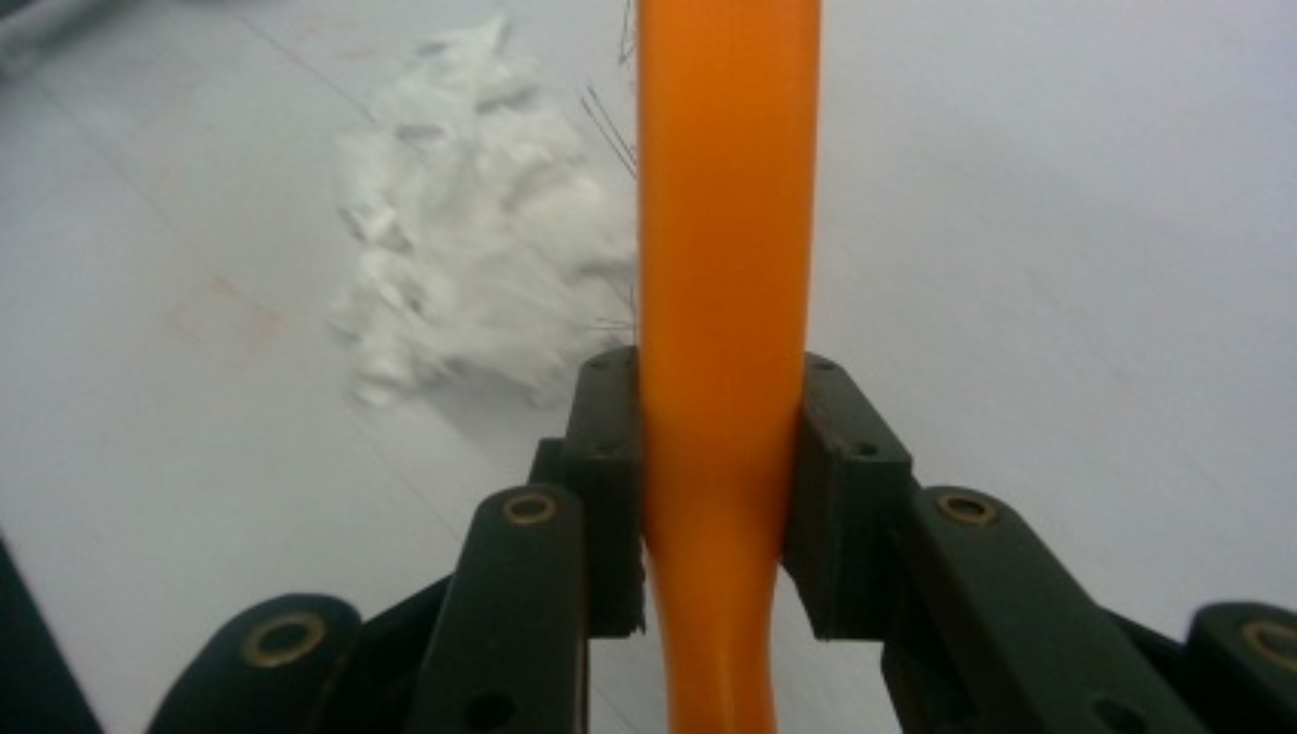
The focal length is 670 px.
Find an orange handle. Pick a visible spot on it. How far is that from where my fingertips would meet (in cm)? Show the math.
Where the fingertips would meet: at (700, 405), depth: about 11.2 cm
Orange handle: at (726, 53), depth: about 7.7 cm
Ahead = object depth - fingertip depth = 7.7 - 11.2 = -3.5 cm
Right of the fingertips: about 0.0 cm
Down from the fingertips: about -4.3 cm
Straight-line distance = sqrt(ahead^2 + right^2 + down^2) = sqrt((-3.5)^2 + 0.0^2 + (-4.3)^2) = 5.5 cm
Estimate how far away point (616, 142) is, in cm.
25.4
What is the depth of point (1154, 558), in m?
0.168
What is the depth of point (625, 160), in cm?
24.7
